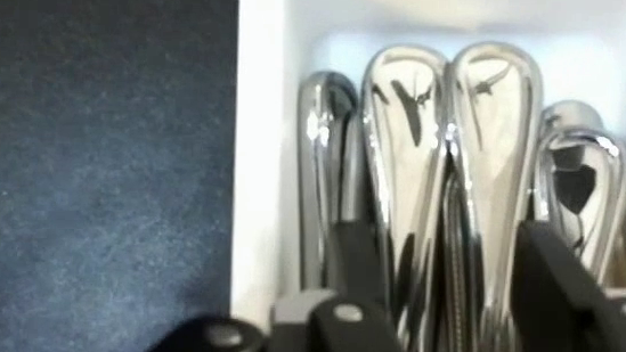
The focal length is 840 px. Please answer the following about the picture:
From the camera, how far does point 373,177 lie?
18.5 centimetres

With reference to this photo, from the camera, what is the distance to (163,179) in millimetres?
210

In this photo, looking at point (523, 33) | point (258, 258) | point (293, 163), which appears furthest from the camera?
point (523, 33)

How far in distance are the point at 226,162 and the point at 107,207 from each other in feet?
0.104

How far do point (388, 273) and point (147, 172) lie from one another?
0.068 meters

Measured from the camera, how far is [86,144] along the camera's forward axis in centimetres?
21.1

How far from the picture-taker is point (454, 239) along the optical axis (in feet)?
0.598

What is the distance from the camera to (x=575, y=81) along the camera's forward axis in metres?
0.207

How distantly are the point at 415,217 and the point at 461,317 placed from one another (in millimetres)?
24

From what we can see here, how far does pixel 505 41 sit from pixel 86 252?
0.116 m

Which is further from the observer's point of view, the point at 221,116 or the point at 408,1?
the point at 221,116

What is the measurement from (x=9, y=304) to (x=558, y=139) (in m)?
0.137

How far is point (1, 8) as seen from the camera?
0.216 metres

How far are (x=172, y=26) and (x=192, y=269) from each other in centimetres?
6.3

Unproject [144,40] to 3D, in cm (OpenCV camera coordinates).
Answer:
(-4.3, -3.5, 21.5)

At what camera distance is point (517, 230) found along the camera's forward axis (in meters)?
0.182

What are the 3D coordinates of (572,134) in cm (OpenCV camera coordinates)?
(5.8, -0.9, 18.9)

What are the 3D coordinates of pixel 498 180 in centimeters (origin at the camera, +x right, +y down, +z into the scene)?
(4.1, 0.1, 18.4)

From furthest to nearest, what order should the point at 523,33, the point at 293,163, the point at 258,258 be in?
the point at 523,33, the point at 293,163, the point at 258,258

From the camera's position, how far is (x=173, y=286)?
0.206 metres

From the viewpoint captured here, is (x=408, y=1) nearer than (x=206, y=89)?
Yes

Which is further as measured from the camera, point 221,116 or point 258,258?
point 221,116

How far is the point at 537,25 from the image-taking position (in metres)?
0.203
